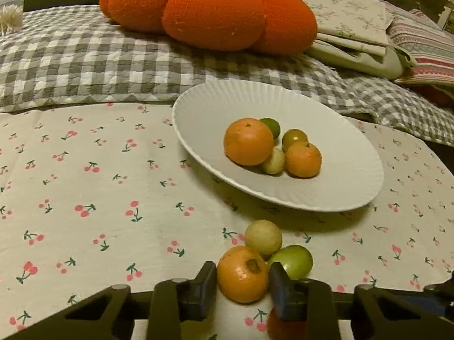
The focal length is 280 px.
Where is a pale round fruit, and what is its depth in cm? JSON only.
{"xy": [263, 237], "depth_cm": 18.1}
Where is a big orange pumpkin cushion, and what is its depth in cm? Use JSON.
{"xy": [209, 11], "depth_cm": 25.6}
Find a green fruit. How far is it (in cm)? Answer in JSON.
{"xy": [292, 261], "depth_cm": 16.9}
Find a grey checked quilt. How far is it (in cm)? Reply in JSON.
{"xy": [62, 59], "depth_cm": 24.1}
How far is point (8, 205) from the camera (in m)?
0.159
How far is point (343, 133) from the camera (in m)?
0.294
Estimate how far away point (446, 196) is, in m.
0.324
